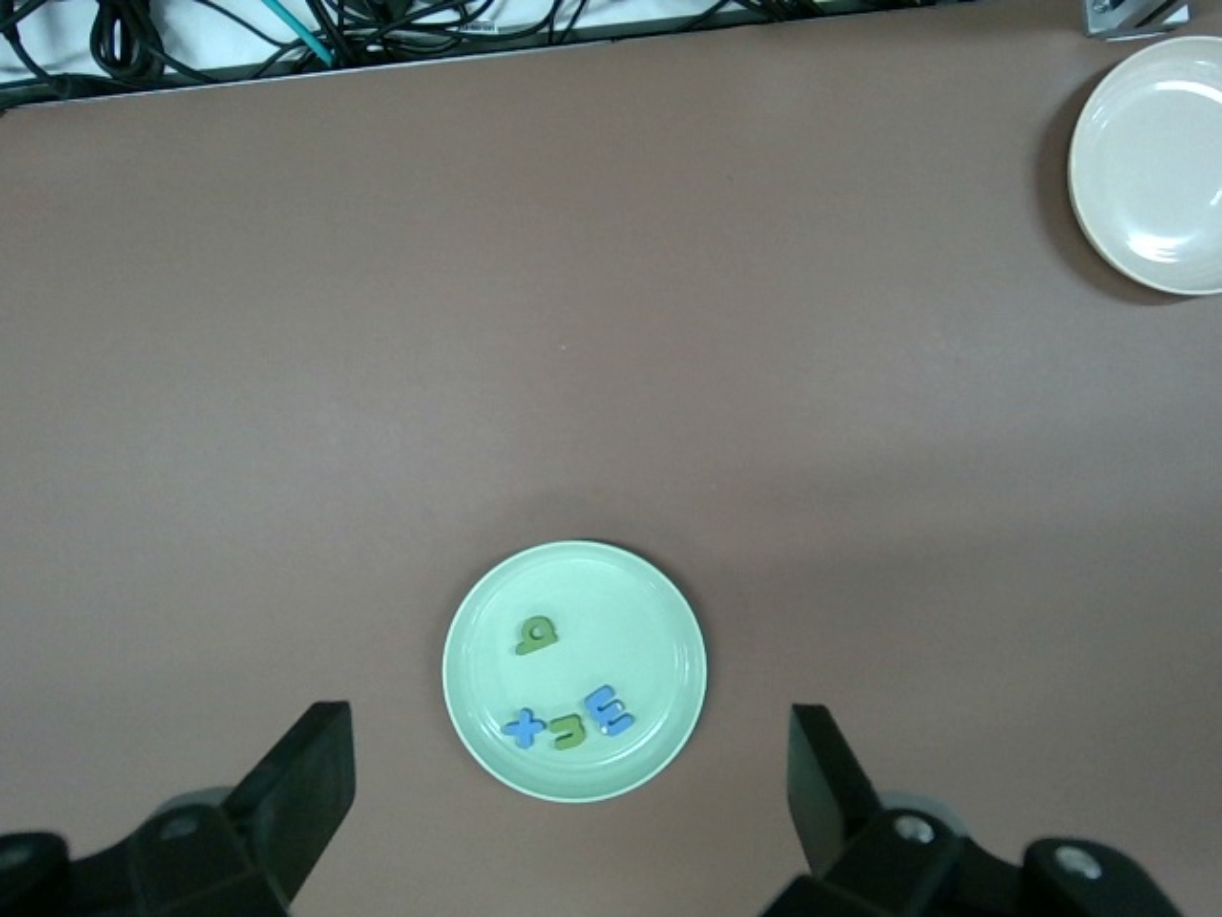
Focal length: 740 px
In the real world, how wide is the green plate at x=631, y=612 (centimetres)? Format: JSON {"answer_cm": 20.2}
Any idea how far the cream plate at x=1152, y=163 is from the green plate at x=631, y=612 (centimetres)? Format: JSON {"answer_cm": 55.2}
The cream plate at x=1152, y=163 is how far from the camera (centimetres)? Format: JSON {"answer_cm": 59.0}
